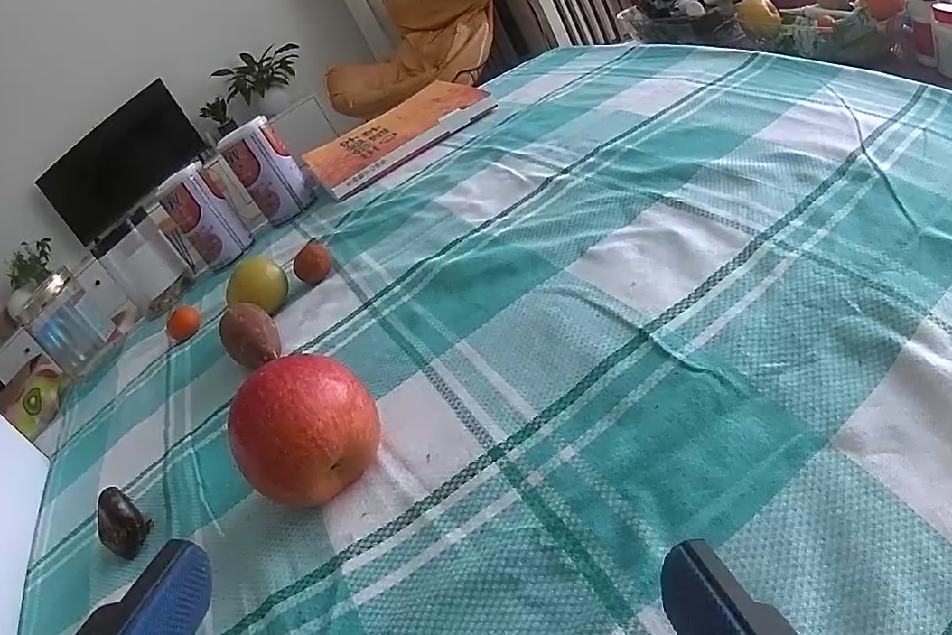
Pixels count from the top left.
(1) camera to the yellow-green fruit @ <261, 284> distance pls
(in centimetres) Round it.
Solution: around 41 cm
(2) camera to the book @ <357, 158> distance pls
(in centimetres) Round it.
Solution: around 57 cm
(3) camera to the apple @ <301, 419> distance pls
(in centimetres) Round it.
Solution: around 22 cm
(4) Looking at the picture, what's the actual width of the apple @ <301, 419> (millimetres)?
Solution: around 66 mm
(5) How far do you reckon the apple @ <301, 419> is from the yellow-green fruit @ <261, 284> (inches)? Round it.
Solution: around 9 in
